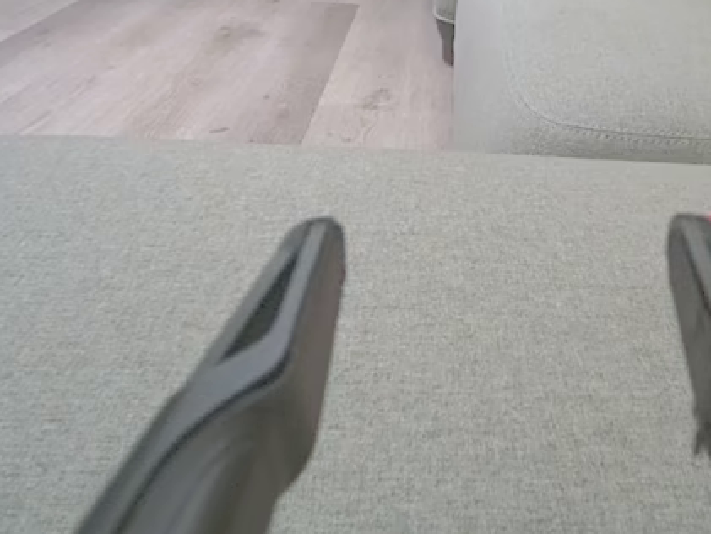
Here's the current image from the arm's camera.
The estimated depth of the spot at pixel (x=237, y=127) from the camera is 150 centimeters.
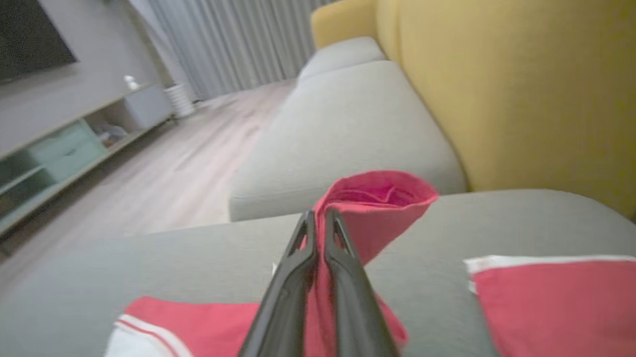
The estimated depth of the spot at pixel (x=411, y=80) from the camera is 106 centimeters.
